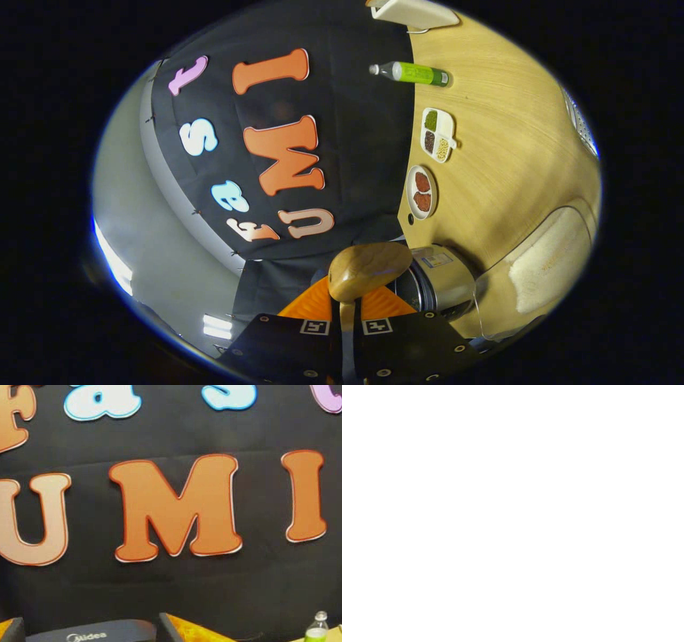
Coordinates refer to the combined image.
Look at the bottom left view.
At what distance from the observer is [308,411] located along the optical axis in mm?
808

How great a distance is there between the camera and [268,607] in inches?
32.24

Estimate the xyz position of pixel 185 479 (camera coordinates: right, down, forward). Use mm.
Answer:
(42, -105, 792)

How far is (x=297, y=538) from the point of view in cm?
81.7

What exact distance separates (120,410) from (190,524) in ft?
1.395

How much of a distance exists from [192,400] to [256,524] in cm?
44.3

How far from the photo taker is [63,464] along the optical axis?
77.6cm

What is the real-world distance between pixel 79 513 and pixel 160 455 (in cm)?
30.0

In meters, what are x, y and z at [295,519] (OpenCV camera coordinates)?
(0.386, 0.026, 0.814)

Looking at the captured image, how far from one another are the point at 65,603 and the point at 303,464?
2.902 ft

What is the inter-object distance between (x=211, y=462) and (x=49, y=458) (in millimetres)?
479

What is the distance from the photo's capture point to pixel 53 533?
793mm

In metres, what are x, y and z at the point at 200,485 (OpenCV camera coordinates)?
(0.084, -0.085, 0.795)

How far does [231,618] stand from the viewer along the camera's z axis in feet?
2.686

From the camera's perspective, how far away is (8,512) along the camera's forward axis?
2.586 feet

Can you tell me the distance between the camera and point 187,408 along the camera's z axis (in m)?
0.787

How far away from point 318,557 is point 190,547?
0.430m

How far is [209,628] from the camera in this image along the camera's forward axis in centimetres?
82.1
